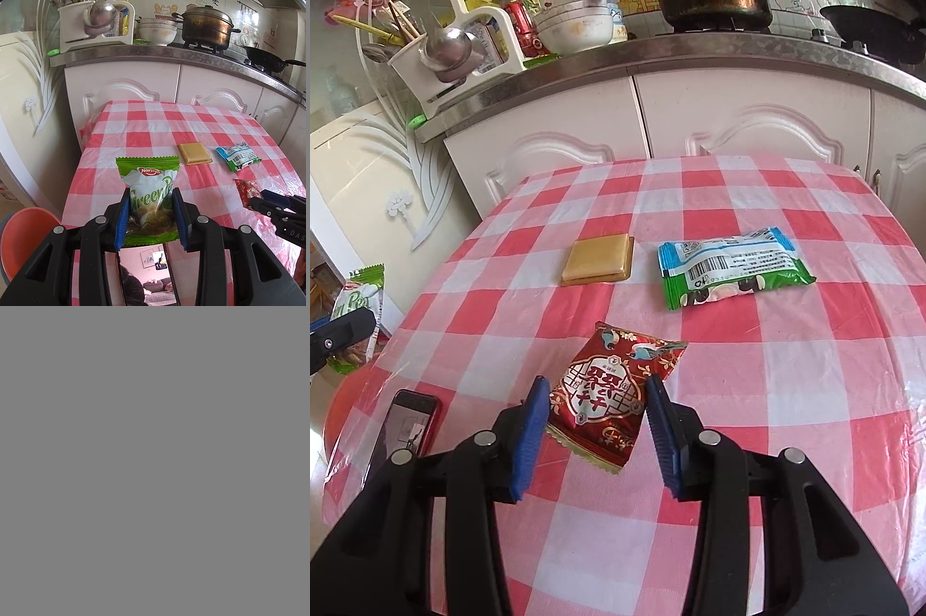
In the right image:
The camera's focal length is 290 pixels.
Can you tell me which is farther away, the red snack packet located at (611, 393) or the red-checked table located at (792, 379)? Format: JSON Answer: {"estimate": "red-checked table"}
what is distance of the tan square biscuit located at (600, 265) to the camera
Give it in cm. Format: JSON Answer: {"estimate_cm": 24.7}
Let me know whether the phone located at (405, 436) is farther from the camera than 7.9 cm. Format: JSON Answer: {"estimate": true}
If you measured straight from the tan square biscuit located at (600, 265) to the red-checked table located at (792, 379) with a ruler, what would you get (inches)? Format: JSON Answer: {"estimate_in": 6.9}
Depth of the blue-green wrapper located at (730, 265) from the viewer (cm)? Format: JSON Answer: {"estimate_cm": 20.0}
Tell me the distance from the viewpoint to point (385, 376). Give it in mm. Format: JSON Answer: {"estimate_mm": 228}
